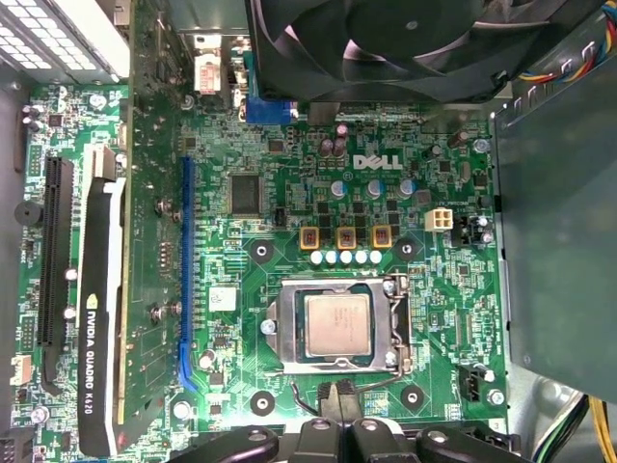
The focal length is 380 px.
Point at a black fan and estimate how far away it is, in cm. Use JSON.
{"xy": [322, 50], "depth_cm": 13.2}
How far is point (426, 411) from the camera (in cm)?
19.2
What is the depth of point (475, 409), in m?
0.193
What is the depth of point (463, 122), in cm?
19.9
